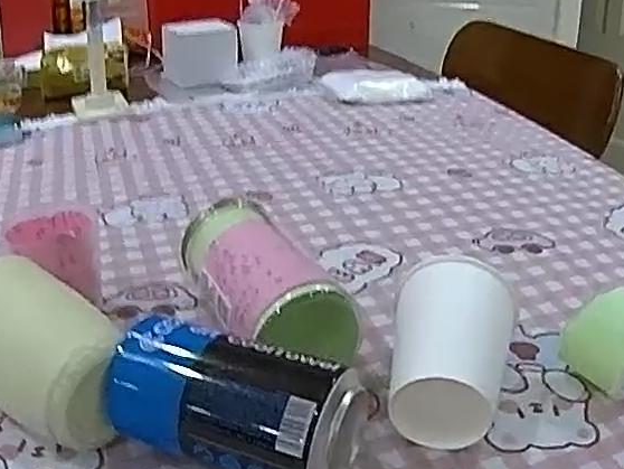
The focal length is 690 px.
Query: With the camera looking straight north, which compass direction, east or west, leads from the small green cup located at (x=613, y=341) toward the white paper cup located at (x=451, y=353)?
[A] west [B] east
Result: A
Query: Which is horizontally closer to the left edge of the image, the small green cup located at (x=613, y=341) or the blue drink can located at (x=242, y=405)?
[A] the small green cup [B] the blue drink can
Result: B
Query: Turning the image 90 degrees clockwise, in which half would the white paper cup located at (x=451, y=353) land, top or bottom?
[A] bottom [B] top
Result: A
